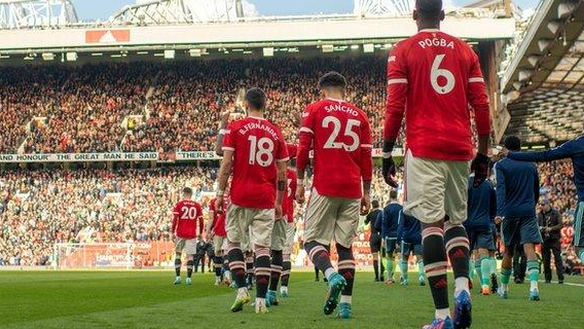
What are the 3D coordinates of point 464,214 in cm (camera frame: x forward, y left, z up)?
(637, -128, -37)

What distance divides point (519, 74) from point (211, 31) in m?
24.4

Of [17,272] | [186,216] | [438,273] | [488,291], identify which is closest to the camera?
[438,273]

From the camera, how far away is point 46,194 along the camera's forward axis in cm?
4656

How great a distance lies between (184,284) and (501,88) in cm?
2104

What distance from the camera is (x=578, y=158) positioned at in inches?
364

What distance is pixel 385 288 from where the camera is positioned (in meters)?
15.3

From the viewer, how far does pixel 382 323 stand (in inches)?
282

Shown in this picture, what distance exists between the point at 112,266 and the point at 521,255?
22.6m

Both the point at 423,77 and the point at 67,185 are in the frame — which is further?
the point at 67,185

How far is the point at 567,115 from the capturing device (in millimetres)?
42289

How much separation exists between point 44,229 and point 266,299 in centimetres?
3523

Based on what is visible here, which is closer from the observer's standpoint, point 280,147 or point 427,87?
point 427,87

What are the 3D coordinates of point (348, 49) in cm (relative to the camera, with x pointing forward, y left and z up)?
(5076, -331, 678)

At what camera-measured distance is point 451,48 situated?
640 cm

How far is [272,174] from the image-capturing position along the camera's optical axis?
939 cm

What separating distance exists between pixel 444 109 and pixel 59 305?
5.99 m

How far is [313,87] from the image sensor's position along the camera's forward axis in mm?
51080

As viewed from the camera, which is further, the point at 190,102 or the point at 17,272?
the point at 190,102

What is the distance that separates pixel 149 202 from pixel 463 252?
39140 mm

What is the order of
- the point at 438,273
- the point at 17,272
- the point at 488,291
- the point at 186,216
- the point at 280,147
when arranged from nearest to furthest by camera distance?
the point at 438,273 < the point at 280,147 < the point at 488,291 < the point at 186,216 < the point at 17,272

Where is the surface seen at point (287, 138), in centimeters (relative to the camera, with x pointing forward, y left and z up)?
(4756, 26, 145)

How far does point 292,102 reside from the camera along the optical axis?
165 ft
